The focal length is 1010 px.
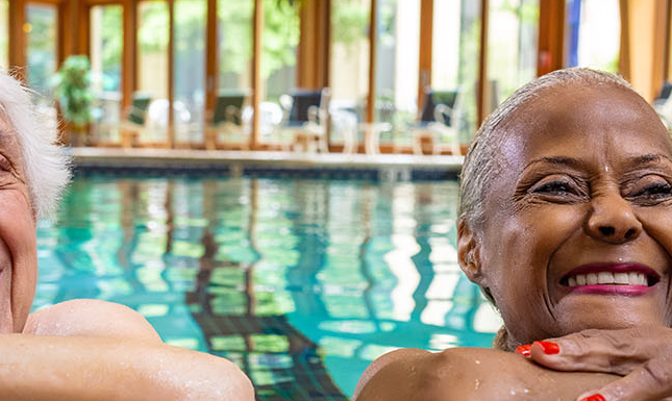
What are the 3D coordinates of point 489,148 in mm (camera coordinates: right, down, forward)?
(231, -79, 1564)

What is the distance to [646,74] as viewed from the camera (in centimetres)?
1407

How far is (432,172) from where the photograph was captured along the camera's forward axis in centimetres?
1177

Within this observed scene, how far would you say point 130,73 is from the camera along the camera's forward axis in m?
18.8

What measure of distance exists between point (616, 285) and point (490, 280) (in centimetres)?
24

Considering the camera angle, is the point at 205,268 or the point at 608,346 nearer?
the point at 608,346

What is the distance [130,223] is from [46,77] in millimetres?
13204

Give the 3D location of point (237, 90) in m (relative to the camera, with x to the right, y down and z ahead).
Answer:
(-1.78, -1.97, 18.08)

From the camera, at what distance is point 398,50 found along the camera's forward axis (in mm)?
16645

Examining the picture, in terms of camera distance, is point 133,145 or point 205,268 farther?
point 133,145

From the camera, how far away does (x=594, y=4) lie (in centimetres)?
1529

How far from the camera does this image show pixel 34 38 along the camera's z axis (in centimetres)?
1859

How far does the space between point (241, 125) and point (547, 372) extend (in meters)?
15.2

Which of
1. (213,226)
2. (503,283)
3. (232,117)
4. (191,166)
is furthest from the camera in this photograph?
(232,117)

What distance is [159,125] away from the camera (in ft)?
59.9

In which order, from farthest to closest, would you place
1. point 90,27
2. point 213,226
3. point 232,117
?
point 90,27 → point 232,117 → point 213,226

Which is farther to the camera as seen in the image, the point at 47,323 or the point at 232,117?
the point at 232,117

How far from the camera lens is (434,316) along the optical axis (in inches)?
150

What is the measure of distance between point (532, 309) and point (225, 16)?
55.7 feet

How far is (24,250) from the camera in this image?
150 cm

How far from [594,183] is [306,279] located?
3.27 meters

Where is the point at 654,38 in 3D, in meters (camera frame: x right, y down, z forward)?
(4.28, -2.18, 14.07)

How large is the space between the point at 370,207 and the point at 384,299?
3955mm
